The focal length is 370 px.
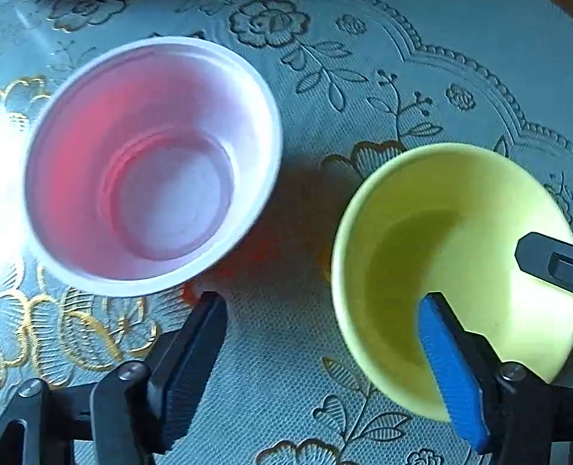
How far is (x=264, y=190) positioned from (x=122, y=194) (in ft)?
0.312

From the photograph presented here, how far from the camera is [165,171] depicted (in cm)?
18.2

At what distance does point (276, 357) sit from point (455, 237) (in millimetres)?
103

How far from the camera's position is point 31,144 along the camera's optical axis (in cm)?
13.2

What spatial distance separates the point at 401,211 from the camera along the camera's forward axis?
158 mm

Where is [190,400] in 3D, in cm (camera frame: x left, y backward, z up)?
(2.6, -8.9, -4.5)

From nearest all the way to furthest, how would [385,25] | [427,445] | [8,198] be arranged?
[427,445]
[8,198]
[385,25]

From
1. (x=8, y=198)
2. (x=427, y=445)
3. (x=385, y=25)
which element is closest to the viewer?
(x=427, y=445)

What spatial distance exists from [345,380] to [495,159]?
11.9 centimetres

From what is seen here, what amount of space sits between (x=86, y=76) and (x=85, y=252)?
3.16 inches

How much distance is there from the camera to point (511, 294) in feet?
0.511

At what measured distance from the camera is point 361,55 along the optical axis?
8.40 inches

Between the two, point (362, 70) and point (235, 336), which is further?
point (362, 70)

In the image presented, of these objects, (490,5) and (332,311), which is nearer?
(332,311)

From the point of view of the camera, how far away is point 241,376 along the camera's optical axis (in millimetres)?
156

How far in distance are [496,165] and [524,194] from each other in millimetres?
21

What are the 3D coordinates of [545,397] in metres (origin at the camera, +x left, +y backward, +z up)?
(-0.055, -0.060, -0.038)

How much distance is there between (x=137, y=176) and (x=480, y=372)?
17.3cm

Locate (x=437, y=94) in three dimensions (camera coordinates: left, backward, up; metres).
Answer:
(-0.094, -0.205, 0.086)

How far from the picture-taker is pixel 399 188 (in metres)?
0.147

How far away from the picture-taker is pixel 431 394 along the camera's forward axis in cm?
12.1

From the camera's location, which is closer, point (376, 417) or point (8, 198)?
point (376, 417)

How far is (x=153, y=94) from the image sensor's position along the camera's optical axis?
0.161 meters
